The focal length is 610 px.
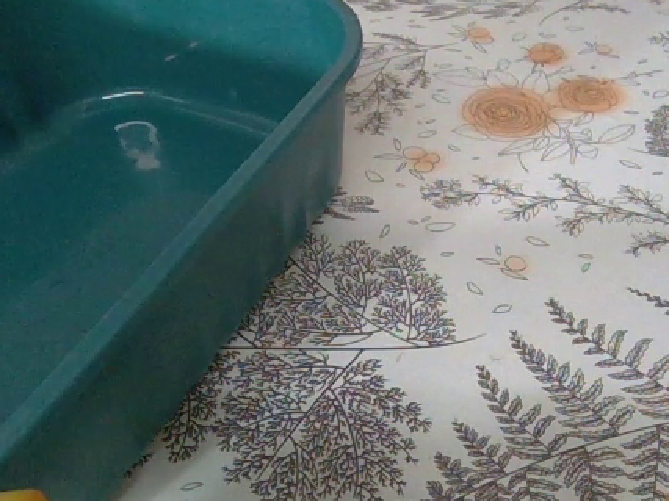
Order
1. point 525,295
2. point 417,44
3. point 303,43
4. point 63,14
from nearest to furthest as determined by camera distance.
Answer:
1. point 525,295
2. point 303,43
3. point 63,14
4. point 417,44

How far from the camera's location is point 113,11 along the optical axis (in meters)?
0.268

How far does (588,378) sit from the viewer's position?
0.608ft

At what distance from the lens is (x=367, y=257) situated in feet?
0.737

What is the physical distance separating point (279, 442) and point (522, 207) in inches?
5.15

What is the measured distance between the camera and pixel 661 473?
0.163m

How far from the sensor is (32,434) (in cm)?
11.3

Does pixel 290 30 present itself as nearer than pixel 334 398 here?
No

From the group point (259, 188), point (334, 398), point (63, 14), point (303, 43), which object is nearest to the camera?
point (259, 188)

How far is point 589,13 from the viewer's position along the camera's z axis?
339 mm

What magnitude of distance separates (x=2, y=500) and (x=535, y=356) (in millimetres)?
154

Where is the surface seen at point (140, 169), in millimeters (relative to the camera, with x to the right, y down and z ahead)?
(-82, -34, 261)

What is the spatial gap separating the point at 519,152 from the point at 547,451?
136mm

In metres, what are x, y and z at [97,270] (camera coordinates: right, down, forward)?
(-0.086, 0.007, 0.224)

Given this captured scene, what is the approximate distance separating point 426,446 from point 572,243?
99 mm

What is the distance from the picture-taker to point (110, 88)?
289 millimetres

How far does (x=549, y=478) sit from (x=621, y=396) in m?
0.037

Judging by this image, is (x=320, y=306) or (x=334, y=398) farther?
(x=320, y=306)

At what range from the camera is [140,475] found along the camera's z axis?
0.567ft

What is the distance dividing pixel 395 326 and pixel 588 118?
0.146m

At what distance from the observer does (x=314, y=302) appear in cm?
21.2

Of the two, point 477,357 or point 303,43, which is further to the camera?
point 303,43

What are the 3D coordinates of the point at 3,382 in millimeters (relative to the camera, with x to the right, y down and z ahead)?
(-105, 42, 193)
